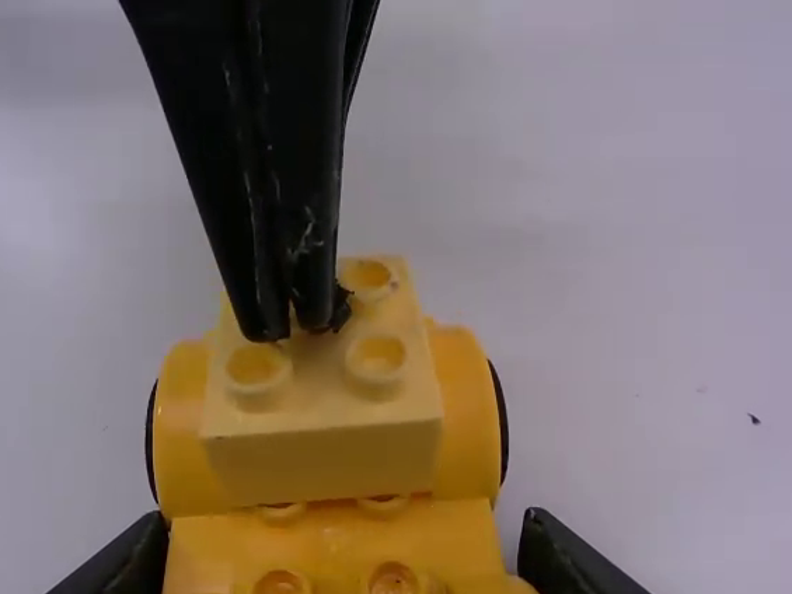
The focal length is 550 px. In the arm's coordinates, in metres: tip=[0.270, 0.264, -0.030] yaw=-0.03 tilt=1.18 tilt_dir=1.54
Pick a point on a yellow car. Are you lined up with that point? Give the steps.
Yellow car: at (328, 538)
Spot straight below the gripper: (349, 544)
Error right in the picture: about -0.004 m
Error up in the picture: about -0.003 m
Picture right, in the arm's axes = (cos(yaw), sin(yaw)) = (cos(-0.03), sin(-0.03)) = (1.000, -0.030)
Picture up, in the arm's axes = (-sin(yaw), cos(yaw)) = (0.030, 1.000)
Move = error right * picture right + error up * picture up = -0.004 * (1.000, -0.030) + (-0.003) * (0.030, 1.000) = (-0.004, -0.003) m
Target = tip + move = (0.270, 0.264) + (-0.004, -0.003) = (0.266, 0.261) m
Distance to move = sqrt((-0.004)^2 + (-0.003)^2) = 0.005 m
Lined up (within 0.02 m)? 0.005 < 0.02, so yes
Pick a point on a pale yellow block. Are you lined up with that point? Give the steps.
Pale yellow block: at (323, 420)
Spot straight below the gripper: (349, 544)
Error right in the picture: about -0.003 m
Error up in the picture: about 0.004 m
Picture right, in the arm's axes = (cos(yaw), sin(yaw)) = (cos(-0.03), sin(-0.03)) = (1.000, -0.030)
Picture up, in the arm's axes = (-sin(yaw), cos(yaw)) = (0.030, 1.000)
Move = error right * picture right + error up * picture up = -0.003 * (1.000, -0.030) + 0.004 * (0.030, 1.000) = (-0.003, 0.004) m
Target = tip + move = (0.270, 0.264) + (-0.003, 0.004) = (0.267, 0.268) m
Distance to move = sqrt((-0.003)^2 + 0.004^2) = 0.005 m
Lined up (within 0.02 m)? 0.005 < 0.02, so yes
